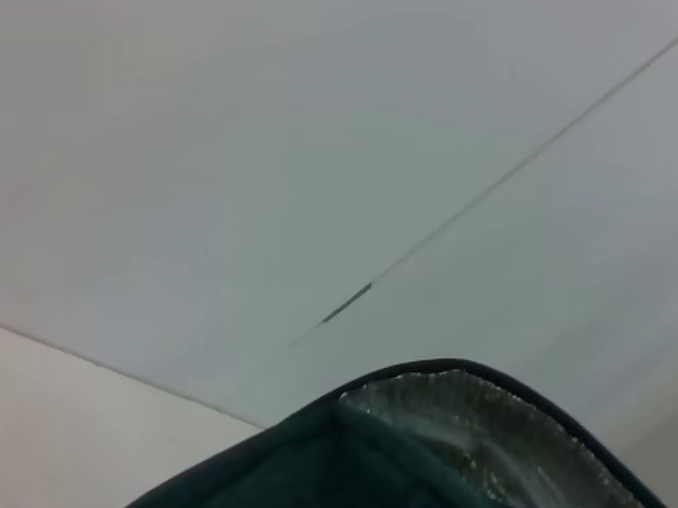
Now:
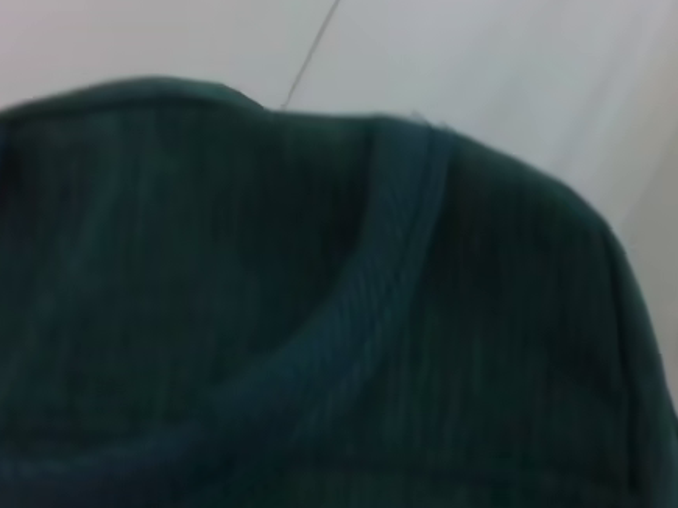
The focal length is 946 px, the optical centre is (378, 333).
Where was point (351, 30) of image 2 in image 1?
[617, 114]
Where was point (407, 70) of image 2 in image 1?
[645, 167]
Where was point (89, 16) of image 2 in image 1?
[389, 25]
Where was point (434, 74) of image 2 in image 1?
[667, 177]
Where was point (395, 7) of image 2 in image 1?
[669, 105]
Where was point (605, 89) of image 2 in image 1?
out of view
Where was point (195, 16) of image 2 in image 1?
[485, 56]
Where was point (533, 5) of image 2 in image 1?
out of view
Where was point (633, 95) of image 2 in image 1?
out of view
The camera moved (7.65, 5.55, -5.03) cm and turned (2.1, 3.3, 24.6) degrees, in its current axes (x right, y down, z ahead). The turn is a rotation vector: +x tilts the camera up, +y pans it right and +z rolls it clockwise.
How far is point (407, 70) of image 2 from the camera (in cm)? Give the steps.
In image 1: (645, 167)
Lens distortion: small
Corrected for the turn = (645, 167) rotated by (-2.1, -3.3, -24.6) degrees = (503, 121)
Disparity in x = 503 - 407 = 96 px
Pixels from centre = 503 - 378 = 125 px
Depth = (focal length * move right - pixels from centre * move ahead) / disparity = (946 * 7.65 - 125 * (-5.03)) / 96 = (7236.9 - (-628.75)) / 96 = 7865.65 / 96 = 81.9 cm
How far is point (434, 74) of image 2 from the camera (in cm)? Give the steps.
In image 1: (667, 177)
Lens distortion: small
Corrected for the turn = (667, 177) rotated by (-2.1, -3.3, -24.6) degrees = (527, 121)
Disparity in x = 527 - 434 = 93 px
Pixels from centre = 527 - 378 = 149 px
Depth = (focal length * move right - pixels from centre * move ahead) / disparity = (946 * 7.65 - 149 * (-5.03)) / 93 = (7236.9 - (-749.47)) / 93 = 7986.37 / 93 = 85.9 cm
